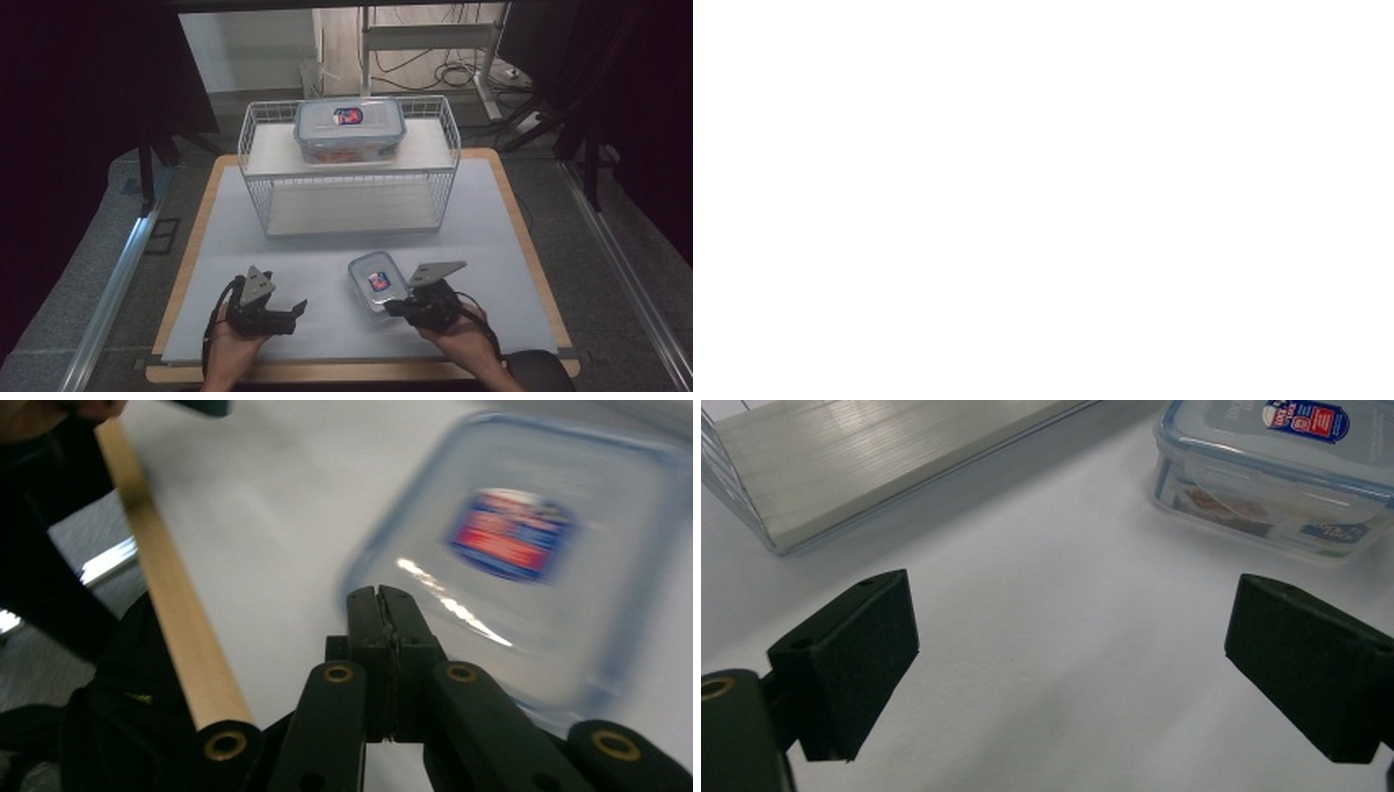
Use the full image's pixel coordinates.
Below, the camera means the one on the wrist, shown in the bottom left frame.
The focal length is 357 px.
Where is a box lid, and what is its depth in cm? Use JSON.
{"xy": [523, 555], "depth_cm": 18.2}
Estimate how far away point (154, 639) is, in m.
0.32
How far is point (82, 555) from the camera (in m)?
1.31
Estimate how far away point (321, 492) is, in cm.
23.2
